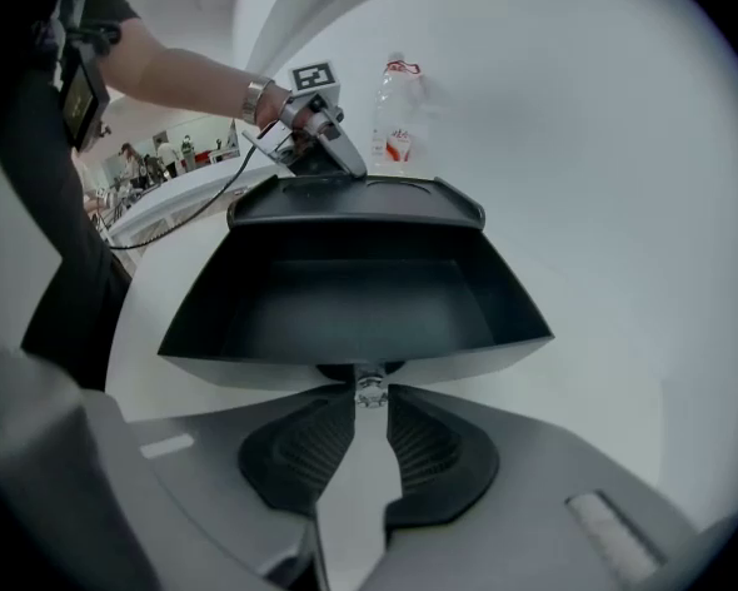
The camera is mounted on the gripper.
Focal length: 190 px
[INFO] pixel (370,214) range from camera: 155 millimetres.
[INFO] pixel (283,322) observed depth: 157 millimetres.
[INFO] pixel (323,391) camera depth: 95 millimetres.
[INFO] range to pixel (368,451): 100 millimetres.
